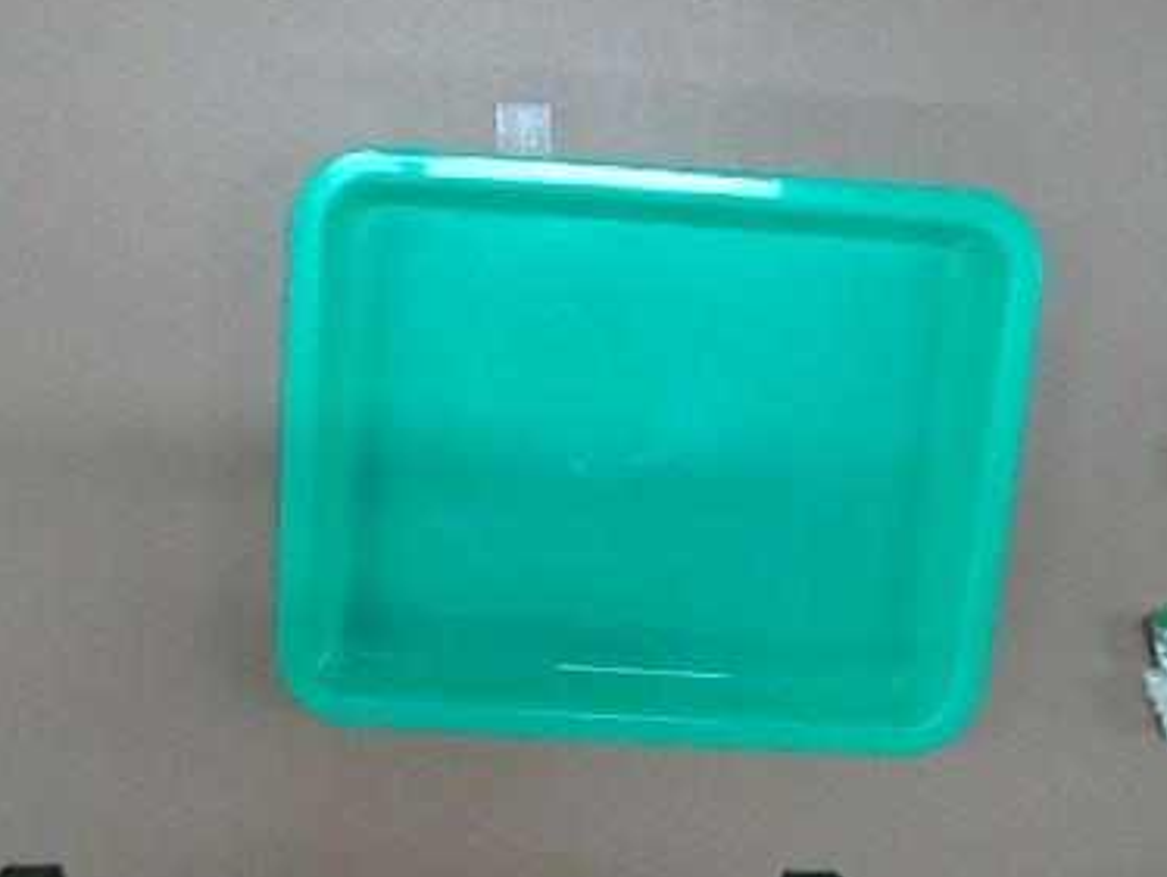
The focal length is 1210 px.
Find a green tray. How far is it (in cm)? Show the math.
Location: (656, 441)
Opposite edges: (286, 433), (1015, 476)
Size in pixels = √((1015 − 286)² + (476 − 433)²) = 730 px
Actual size ≈ 33.3 cm
Distance = focal length × actual size / size in pixels = 1210 × 33.3 / 730 = 55.2 cm
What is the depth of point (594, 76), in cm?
54.0
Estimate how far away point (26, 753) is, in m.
0.60
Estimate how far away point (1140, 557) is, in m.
0.59
